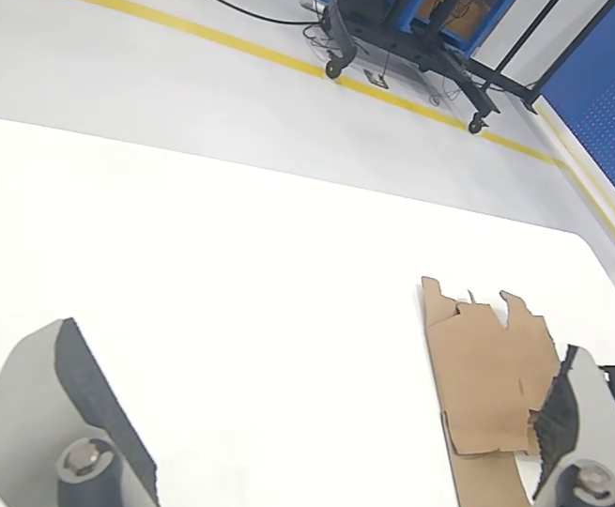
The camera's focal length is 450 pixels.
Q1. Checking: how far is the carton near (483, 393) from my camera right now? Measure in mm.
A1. 361 mm

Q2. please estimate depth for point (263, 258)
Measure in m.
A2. 0.36 m

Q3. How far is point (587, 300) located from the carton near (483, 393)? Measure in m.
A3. 0.35 m

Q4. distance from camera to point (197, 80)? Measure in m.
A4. 1.70 m

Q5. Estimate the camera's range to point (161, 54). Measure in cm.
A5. 169 cm

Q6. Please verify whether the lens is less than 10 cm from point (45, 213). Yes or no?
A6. No

